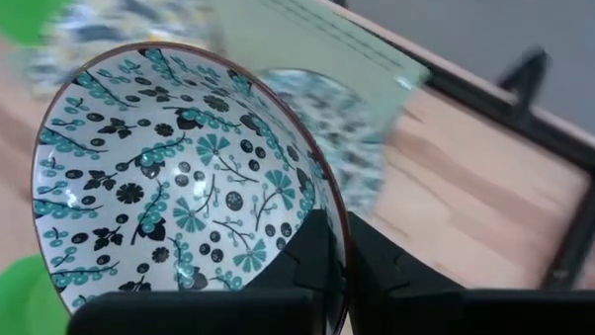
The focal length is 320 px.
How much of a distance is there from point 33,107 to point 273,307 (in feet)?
1.81

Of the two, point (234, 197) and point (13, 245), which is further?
point (13, 245)

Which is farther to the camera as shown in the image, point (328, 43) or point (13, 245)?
point (13, 245)

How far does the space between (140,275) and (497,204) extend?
367 mm

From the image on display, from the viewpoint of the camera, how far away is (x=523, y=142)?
37.5 cm

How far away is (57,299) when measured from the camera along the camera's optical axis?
37.3cm

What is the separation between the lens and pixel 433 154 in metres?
0.38

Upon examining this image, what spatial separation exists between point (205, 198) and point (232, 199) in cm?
1.4

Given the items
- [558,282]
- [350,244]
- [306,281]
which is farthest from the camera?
[558,282]

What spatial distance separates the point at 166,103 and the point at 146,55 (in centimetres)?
2.6

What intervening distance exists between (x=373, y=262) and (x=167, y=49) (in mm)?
92

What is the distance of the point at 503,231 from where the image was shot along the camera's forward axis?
0.35 metres

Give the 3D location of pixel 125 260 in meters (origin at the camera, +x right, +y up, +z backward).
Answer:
(-0.077, -0.041, -0.143)

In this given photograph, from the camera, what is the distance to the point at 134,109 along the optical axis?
0.444 feet

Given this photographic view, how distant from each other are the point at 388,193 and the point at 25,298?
43.5cm

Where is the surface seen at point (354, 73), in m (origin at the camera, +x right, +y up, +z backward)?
(0.048, 0.079, -0.273)

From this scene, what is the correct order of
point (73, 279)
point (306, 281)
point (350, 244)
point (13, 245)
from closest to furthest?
point (306, 281), point (350, 244), point (73, 279), point (13, 245)

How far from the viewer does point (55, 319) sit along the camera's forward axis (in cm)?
36.8

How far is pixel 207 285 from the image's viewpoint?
146 mm

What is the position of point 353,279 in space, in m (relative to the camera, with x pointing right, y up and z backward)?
(0.014, -0.029, -0.082)

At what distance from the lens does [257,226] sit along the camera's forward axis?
0.464 ft

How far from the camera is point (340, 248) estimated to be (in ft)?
0.30

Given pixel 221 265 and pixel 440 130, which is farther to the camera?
pixel 440 130
